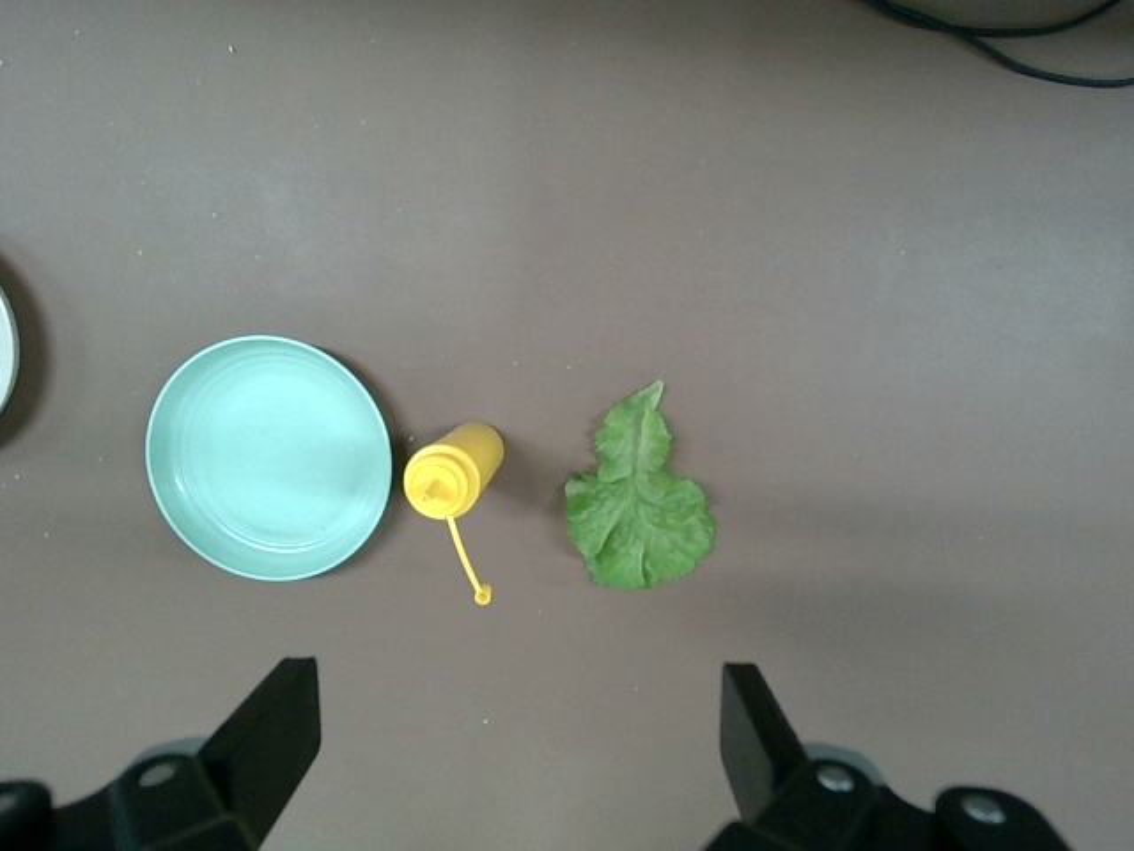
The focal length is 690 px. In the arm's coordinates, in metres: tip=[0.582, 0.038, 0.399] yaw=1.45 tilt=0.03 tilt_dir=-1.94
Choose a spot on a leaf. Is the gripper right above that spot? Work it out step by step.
Leaf: pixel (640, 522)
Spot straight below the gripper: (567, 448)
Offset right in the picture ≈ 0.059 m
Offset up in the picture ≈ -0.060 m
Picture right, in the arm's axes = (cos(yaw), sin(yaw)) = (cos(1.45), sin(1.45)) = (0.121, 0.993)
Picture up, in the arm's axes = (-sin(yaw), cos(yaw)) = (-0.993, 0.121)
Move = offset right × picture right + offset up × picture up = 0.059 × (0.121, 0.993) + (-0.060) × (-0.993, 0.121) = (0.067, 0.051) m
Goal = tip + move = (0.582, 0.038) + (0.067, 0.051) = (0.649, 0.089) m
Distance to move = √(0.067² + 0.051²) = 0.084 m
Lined up (within 0.02 m)? 0.084 ≥ 0.02, so no
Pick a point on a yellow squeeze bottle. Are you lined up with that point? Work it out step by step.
Yellow squeeze bottle: pixel (450, 470)
Spot straight below the gripper: (567, 448)
Offset right in the picture ≈ -0.066 m
Offset up in the picture ≈ 0.008 m (measured in the arm's xy plane; from this camera angle, the point appears below the landing spot)
Picture right, in the arm's axes = (cos(yaw), sin(yaw)) = (cos(1.45), sin(1.45)) = (0.121, 0.993)
Picture up, in the arm's axes = (-sin(yaw), cos(yaw)) = (-0.993, 0.121)
Move = offset right × picture right + offset up × picture up = -0.066 × (0.121, 0.993) + 0.008 × (-0.993, 0.121) = (-0.016, -0.065) m
Goal = tip + move = (0.582, 0.038) + (-0.016, -0.065) = (0.566, -0.027) m
Distance to move = √((-0.016)² + (-0.065)²) = 0.067 m
Lined up (within 0.02 m)? 0.067 ≥ 0.02, so no
